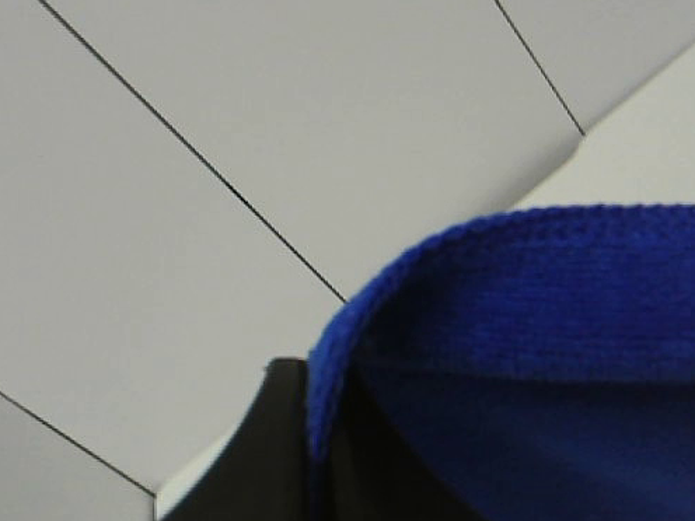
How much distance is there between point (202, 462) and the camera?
93.5cm

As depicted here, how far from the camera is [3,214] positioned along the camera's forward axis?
2.402ft

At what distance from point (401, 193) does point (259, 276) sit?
208mm

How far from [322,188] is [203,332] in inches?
9.32

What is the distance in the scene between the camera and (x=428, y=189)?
89.1 centimetres

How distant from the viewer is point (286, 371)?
0.362 ft

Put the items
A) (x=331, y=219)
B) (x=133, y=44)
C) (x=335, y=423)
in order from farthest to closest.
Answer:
(x=331, y=219) > (x=133, y=44) > (x=335, y=423)

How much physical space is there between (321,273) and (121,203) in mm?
268

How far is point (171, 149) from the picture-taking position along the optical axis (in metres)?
0.760

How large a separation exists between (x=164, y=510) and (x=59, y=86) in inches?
22.04

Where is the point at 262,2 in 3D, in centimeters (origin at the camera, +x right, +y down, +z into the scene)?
(-9.1, -28.0, 73.3)

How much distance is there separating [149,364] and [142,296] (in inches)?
3.85

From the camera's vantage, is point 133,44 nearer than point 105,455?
Yes

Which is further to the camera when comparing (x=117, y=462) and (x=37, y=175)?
(x=117, y=462)

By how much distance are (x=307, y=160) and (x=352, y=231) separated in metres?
0.115

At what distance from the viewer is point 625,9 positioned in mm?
883

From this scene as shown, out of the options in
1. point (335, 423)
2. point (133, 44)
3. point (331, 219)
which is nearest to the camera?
point (335, 423)

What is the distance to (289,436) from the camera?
0.091 m

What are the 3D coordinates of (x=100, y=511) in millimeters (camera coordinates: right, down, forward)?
(-313, 317, 881)

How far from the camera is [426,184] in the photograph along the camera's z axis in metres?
0.886

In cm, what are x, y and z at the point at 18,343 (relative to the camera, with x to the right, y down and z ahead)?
(-38.3, 9.7, 79.7)

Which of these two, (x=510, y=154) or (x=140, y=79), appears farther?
(x=510, y=154)

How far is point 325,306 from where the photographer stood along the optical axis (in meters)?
0.909
